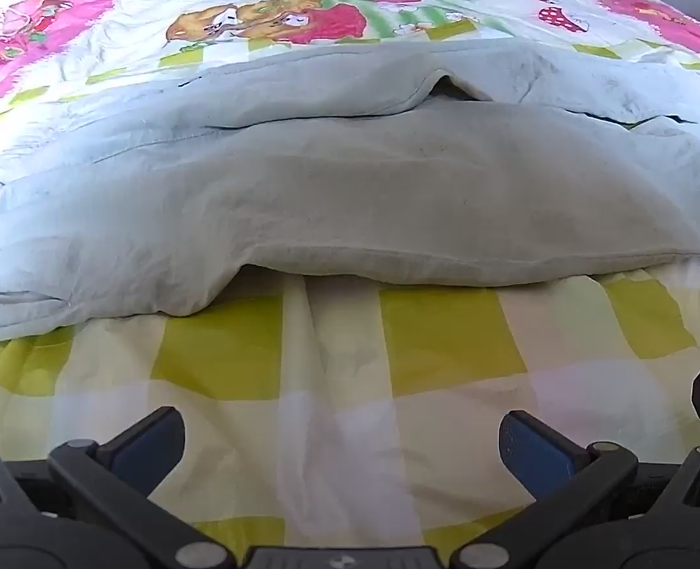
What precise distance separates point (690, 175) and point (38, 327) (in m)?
0.432

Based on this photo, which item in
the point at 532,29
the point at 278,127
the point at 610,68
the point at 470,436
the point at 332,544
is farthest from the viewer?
the point at 532,29

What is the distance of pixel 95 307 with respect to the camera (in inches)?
8.32

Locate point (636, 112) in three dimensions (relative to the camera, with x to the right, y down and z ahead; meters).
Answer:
(0.258, -0.157, 0.360)

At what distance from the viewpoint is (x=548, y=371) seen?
0.187 metres

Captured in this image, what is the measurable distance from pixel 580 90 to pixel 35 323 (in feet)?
1.497

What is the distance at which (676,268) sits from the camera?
0.775 feet

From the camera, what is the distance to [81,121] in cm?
39.5

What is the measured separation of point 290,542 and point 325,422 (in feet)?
0.160

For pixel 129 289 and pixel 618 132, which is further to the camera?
pixel 618 132

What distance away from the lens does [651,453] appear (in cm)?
15.3

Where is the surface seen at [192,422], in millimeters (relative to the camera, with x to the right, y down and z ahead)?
(-61, 53, 174)

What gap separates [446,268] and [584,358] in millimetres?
76

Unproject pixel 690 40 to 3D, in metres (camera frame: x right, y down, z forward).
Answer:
(0.645, -0.469, 0.655)

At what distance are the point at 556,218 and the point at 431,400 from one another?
0.467ft

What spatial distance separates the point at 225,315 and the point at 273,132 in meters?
0.158

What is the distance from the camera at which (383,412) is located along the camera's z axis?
18.2 cm

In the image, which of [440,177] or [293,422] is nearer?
[293,422]

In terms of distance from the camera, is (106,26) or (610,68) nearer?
(610,68)

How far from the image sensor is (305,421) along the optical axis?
0.576 feet

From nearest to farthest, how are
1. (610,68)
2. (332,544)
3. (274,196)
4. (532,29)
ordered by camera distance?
(332,544), (274,196), (610,68), (532,29)

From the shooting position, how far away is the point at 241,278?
0.745 feet

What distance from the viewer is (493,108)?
336mm
